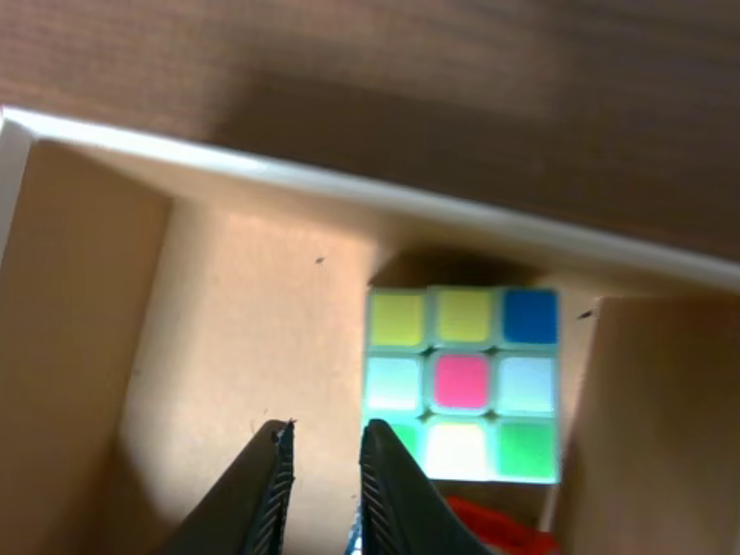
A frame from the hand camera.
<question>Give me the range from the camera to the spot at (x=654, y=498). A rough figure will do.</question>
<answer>The distance from the camera to the spot at (x=654, y=498) comes out to 145 millimetres.</answer>
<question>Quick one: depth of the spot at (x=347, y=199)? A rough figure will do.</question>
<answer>The scene depth at the spot at (x=347, y=199) is 117 millimetres.</answer>
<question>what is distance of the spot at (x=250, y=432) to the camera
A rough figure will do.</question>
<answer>The spot at (x=250, y=432) is at a depth of 203 millimetres.</answer>
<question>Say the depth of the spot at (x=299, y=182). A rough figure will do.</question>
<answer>The distance between the lens and the spot at (x=299, y=182) is 114 millimetres.</answer>
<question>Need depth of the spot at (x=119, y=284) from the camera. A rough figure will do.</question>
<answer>Along the camera's viewing axis, the spot at (x=119, y=284) is 177 millimetres out.</answer>
